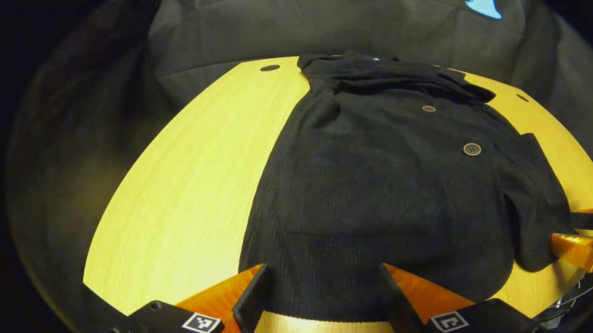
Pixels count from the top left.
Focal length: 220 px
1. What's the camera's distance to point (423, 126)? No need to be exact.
~23 centimeters
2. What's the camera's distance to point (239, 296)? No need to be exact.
~9 centimeters
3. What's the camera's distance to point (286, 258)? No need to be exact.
~14 centimeters
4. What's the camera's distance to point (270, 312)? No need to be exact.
~11 centimeters
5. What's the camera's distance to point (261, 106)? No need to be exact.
~32 centimeters
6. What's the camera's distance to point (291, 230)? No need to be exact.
~15 centimeters
